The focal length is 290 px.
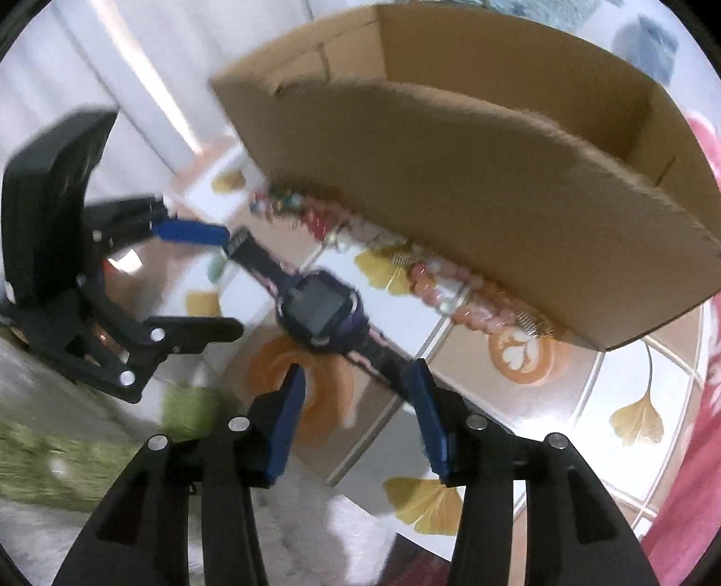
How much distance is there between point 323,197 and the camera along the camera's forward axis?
7.65 inches

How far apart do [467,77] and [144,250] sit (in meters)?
0.336

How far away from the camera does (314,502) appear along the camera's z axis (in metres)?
0.116

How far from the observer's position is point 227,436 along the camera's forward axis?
0.066 m

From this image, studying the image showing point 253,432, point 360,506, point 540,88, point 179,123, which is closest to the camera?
point 253,432

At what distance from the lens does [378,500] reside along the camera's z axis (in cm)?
11.4

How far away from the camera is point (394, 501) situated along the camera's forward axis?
0.113 m

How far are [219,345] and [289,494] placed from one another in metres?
0.101

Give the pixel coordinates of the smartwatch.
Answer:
[321,313]

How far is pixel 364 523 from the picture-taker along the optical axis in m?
0.108

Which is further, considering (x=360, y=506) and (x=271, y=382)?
(x=271, y=382)

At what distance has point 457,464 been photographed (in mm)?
62

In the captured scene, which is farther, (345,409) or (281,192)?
(281,192)

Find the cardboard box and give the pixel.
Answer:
[451,179]

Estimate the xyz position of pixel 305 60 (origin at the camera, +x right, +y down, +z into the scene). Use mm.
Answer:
(-45, -199, 181)

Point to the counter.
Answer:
(591, 392)

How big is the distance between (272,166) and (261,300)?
105 mm

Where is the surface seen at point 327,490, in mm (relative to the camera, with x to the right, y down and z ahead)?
(-16, 99, 118)

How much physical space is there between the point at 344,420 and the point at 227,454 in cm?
8.4

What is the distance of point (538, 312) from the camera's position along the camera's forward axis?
0.463ft
